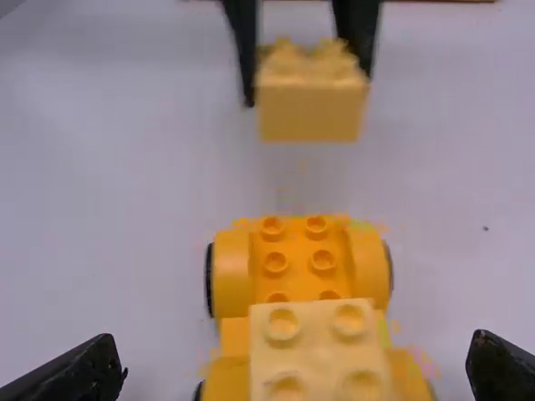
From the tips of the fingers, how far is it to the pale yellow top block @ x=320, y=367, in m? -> The pale yellow top block @ x=320, y=367 is 0.015m away.
